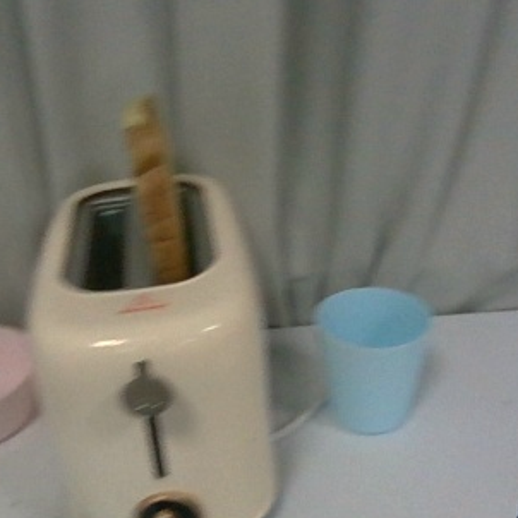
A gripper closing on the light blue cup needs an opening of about 60 mm.
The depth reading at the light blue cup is 484 mm.
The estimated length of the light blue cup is 102 mm.
